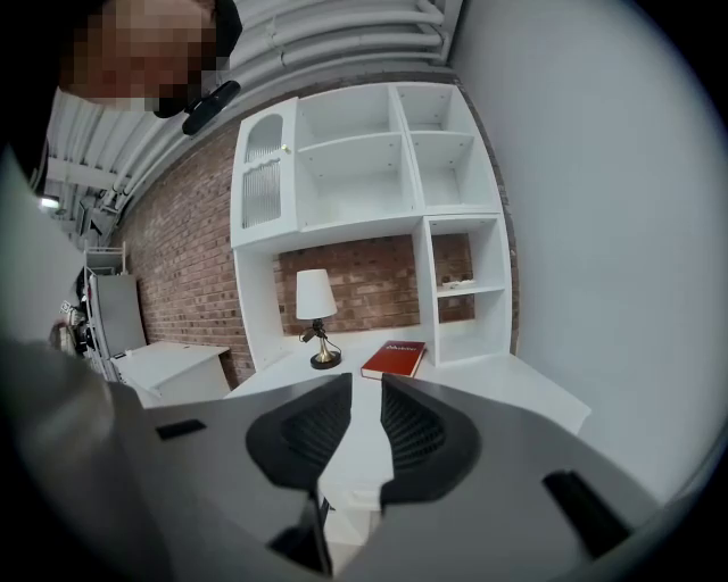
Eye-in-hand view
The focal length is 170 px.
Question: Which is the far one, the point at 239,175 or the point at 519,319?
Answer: the point at 519,319

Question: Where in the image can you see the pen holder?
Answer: no pen holder in this image

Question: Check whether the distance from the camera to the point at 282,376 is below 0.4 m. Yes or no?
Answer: no

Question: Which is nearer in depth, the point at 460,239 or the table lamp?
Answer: the table lamp

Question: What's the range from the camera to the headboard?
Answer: no headboard visible

